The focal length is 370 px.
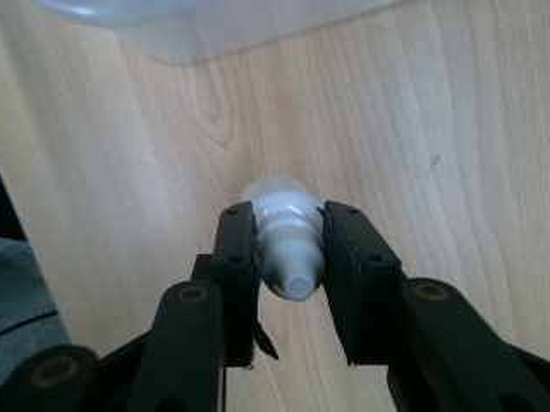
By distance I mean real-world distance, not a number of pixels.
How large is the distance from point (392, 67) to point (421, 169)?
5.3 centimetres

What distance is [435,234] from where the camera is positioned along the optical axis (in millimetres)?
205

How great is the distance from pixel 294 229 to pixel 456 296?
0.137 feet

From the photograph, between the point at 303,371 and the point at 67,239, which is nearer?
the point at 67,239

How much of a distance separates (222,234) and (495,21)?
0.180 metres

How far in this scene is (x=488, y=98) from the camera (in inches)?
7.54

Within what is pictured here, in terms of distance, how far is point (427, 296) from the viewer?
70 mm

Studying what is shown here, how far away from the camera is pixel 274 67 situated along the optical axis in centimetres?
18.3

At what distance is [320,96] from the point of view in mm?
187

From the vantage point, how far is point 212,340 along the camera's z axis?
0.190ft

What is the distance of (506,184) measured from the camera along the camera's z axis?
20.1 cm

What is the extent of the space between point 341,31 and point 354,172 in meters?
0.069

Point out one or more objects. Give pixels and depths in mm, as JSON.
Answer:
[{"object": "bottle", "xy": [284, 232], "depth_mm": 97}, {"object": "box", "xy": [186, 26], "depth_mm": 170}]

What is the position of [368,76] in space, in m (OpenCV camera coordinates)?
(0.046, -0.064, 0.186)

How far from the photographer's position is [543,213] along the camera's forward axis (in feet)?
0.676

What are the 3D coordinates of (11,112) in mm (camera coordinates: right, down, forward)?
(-132, -47, 180)

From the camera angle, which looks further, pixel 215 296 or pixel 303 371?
pixel 303 371

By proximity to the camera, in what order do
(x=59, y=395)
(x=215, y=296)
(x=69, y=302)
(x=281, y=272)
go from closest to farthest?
(x=59, y=395)
(x=215, y=296)
(x=281, y=272)
(x=69, y=302)
